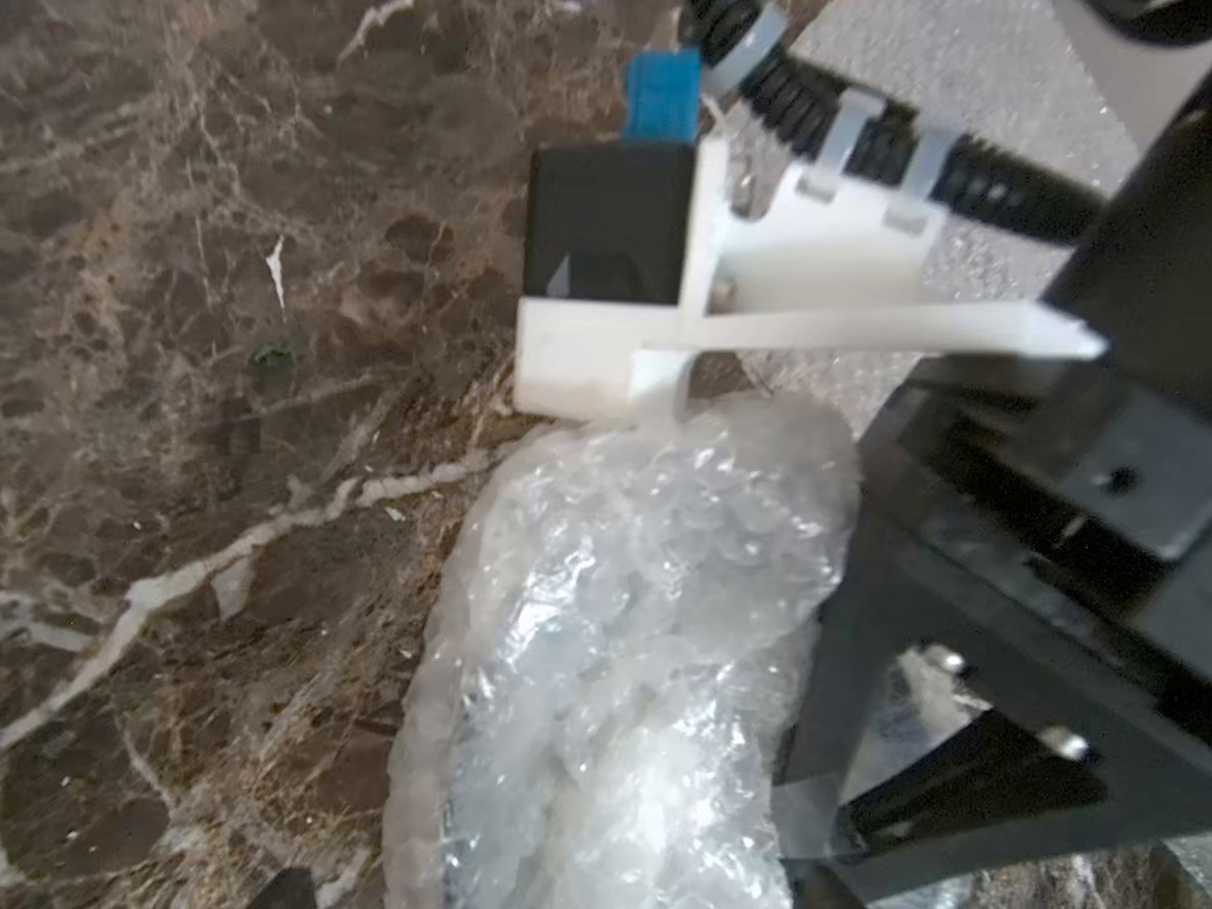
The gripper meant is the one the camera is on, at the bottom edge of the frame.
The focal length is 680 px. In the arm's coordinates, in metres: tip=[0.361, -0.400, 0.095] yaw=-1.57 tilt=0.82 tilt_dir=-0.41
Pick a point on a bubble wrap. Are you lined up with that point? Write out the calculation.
Bubble wrap: at (586, 882)
Going straight down, the gripper lands at: (497, 872)
Gap right in the picture ≈ 0.017 m
Gap up in the picture ≈ -0.003 m
Picture right, in the arm's axes = (cos(yaw), sin(yaw)) = (cos(-1.57), sin(-1.57)) = (0.001, -1.000)
Picture up, in the arm's axes = (-sin(yaw), cos(yaw)) = (1.000, 0.001)
Move = gap right × picture right + gap up × picture up = 0.017 × (0.001, -1.000) + (-0.003) × (1.000, 0.001) = (-0.003, -0.017) m
Target = tip + move = (0.361, -0.400) + (-0.003, -0.017) = (0.358, -0.417) m
Length of the move = √((-0.003)² + (-0.017)²) = 0.017 m
Lined up (within 0.02 m)? 0.017 < 0.02, so yes
